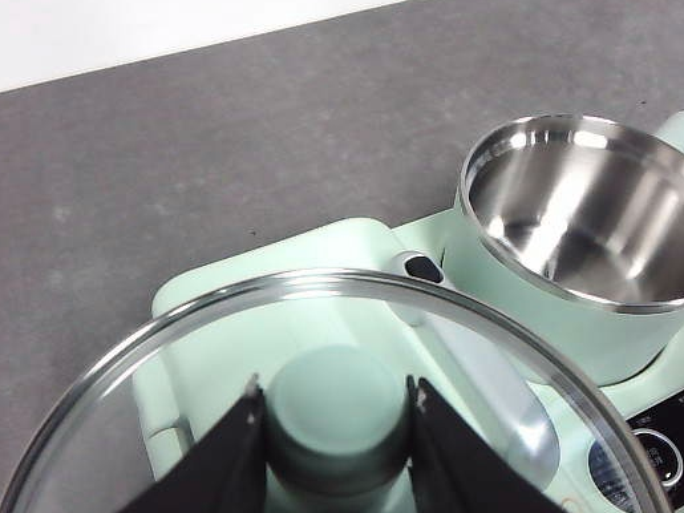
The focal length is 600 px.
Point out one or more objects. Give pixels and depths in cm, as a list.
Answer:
- mint-green knob (336,424): 10.8 cm

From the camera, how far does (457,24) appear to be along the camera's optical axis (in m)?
0.75

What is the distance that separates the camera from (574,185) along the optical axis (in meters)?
0.42

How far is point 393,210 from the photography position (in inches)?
21.34

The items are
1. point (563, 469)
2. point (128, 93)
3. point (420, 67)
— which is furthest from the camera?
point (420, 67)

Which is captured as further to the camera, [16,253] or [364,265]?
[16,253]

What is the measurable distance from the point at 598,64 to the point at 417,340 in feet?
1.70

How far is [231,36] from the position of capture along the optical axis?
27.59 inches

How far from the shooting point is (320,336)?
1.092 feet

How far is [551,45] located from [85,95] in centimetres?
53.2

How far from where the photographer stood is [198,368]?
0.33 meters

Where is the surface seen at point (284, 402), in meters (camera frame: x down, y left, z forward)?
(0.027, 0.011, 0.112)

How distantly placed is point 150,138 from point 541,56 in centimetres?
45.4

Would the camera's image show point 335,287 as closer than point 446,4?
Yes

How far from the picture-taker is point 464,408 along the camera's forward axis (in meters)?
0.32

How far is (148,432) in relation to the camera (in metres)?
0.32

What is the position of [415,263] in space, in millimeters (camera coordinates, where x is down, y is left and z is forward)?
(4, -41, 340)

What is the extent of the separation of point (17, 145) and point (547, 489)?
0.54 m
